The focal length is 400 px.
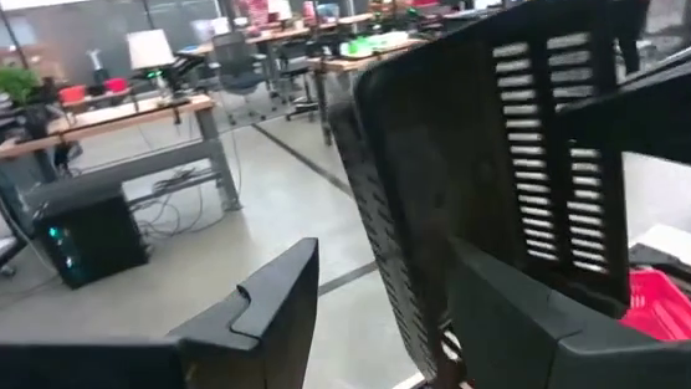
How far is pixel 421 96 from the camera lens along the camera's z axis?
131mm

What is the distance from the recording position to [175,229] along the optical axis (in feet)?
10.123

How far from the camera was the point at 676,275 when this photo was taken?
598 millimetres

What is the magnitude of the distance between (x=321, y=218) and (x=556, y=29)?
2767 millimetres

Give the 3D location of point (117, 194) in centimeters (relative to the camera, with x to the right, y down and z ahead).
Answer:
(-148.2, 0.0, 262.2)

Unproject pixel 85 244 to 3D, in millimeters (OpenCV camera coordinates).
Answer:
(-1720, 328, 2666)

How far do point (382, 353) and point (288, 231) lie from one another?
1288 mm

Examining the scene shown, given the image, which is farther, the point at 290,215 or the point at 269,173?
the point at 269,173

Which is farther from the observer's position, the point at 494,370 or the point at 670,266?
the point at 670,266

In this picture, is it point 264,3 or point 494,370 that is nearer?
point 494,370

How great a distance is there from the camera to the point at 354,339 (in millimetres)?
1792

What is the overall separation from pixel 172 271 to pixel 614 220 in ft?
9.007

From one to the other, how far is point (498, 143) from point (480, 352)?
9.2cm

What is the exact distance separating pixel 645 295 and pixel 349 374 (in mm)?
1285

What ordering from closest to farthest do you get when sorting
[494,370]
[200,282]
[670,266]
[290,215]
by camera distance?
[494,370] → [670,266] → [200,282] → [290,215]

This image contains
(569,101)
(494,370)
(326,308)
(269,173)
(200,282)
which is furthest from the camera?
(269,173)

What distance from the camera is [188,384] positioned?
0.114ft

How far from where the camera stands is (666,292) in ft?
1.724

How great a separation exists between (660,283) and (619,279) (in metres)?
0.506

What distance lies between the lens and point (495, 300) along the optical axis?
75 millimetres

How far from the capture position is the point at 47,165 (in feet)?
9.210

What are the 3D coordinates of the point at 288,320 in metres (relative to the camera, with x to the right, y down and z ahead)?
(-0.010, 0.022, 0.070)

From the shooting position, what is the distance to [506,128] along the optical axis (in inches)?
5.99
